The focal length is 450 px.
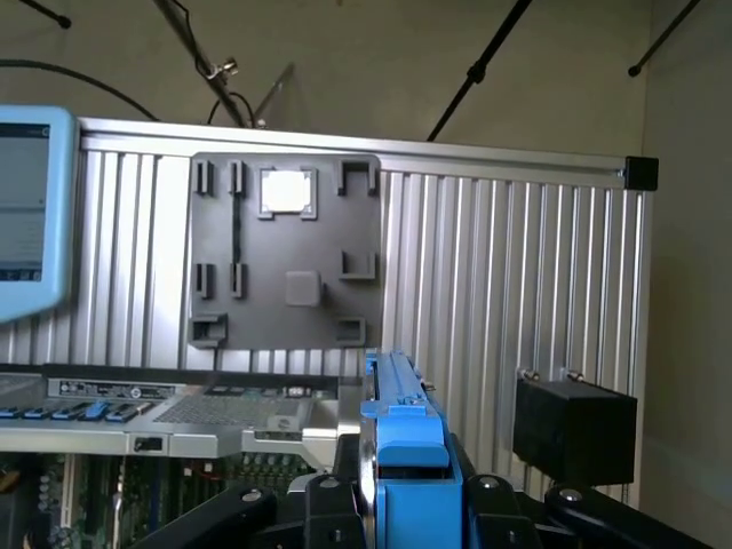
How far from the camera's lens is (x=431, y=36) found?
138.3cm

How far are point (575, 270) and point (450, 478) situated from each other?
1.588 feet

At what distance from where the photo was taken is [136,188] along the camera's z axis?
49.5cm

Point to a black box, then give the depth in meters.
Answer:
(572, 429), 0.417 meters

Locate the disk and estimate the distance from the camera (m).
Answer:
[400, 442], 0.103 m

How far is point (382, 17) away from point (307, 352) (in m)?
1.247

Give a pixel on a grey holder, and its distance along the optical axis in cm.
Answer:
(285, 252), 49.8 cm

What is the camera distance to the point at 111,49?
1318 millimetres

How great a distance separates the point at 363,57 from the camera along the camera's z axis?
136.4cm

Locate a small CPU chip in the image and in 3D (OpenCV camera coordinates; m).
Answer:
(285, 193), at (-0.086, -0.093, 0.485)

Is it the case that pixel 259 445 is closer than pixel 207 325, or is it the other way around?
pixel 259 445

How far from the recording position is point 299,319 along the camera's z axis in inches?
19.66

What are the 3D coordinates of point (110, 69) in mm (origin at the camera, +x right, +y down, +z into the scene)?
(-753, -622, 1314)

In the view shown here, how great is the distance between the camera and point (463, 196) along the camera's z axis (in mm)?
519

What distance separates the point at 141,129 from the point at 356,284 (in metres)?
0.294

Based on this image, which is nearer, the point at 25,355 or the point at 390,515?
the point at 390,515

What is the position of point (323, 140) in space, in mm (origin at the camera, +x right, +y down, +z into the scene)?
(-48, -158, 508)

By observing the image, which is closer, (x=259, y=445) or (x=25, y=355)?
(x=259, y=445)

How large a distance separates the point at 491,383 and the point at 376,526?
17.67 inches

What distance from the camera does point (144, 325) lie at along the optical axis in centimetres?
49.0

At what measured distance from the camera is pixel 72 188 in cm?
46.4
